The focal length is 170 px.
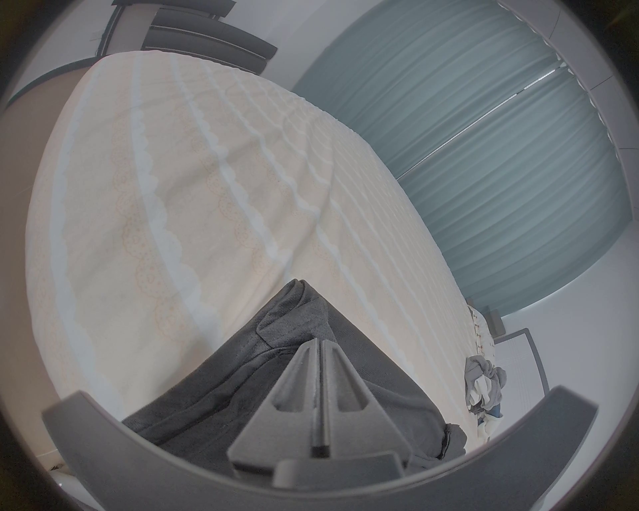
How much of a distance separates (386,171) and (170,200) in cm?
107.2

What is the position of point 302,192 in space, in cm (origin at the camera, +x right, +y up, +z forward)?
(-2.2, 8.4, 22.1)

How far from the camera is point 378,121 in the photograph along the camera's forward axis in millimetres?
1280

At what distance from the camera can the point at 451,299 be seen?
2.105 feet

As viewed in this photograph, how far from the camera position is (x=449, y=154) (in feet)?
3.513

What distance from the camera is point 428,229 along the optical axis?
4.505 feet

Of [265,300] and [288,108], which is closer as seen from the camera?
[265,300]

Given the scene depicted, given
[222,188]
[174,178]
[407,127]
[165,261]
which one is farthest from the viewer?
[407,127]

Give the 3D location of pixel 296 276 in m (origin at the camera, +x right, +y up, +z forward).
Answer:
(-0.021, -0.018, 0.155)

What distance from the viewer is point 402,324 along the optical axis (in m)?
0.245

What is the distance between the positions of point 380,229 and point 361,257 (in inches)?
5.45

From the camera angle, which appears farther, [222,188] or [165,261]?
[222,188]

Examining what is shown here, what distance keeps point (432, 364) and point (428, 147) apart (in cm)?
157.2

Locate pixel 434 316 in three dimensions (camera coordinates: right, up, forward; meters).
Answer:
(0.291, -0.154, 0.376)

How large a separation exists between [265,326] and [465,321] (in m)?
1.086

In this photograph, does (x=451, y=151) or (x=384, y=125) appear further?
(x=384, y=125)

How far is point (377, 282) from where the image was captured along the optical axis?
0.820 ft

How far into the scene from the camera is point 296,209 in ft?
0.644

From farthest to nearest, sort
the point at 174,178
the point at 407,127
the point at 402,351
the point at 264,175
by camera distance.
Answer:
the point at 407,127
the point at 402,351
the point at 264,175
the point at 174,178

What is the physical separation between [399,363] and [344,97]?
207.6 centimetres

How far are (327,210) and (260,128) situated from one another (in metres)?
0.172

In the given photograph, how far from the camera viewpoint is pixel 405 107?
3.619 ft

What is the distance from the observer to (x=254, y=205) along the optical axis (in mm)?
159
